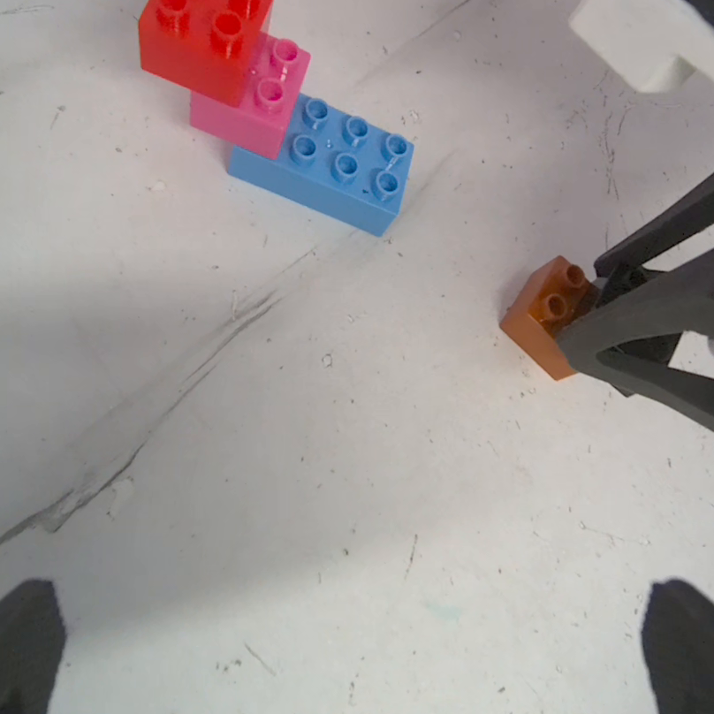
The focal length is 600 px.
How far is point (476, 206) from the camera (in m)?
0.255
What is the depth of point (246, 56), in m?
0.175
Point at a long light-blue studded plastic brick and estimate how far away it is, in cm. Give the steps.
Pixel: (342, 165)
Opposite edges: (306, 206), (344, 113)
Span in pixels = √((344 − 306)² + (206 − 113)²) = 100 px
Actual span ≈ 3.6 cm
Distance from the camera = focal length × actual span ÷ span in pixels = 600 × 3.6 ÷ 100 = 21.6 cm
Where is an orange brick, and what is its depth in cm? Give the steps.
Pixel: (560, 294)
Opposite edges: (530, 357), (584, 274)
Span in pixels = √((584 − 530)² + (357 − 274)²) = 99 px
Actual span ≈ 3.7 cm
Distance from the camera = focal length × actual span ÷ span in pixels = 600 × 3.7 ÷ 99 = 22.4 cm
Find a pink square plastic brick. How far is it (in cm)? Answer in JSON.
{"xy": [254, 121], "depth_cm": 19.2}
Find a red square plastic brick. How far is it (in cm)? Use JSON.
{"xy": [207, 11], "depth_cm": 17.7}
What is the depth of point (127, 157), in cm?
21.3
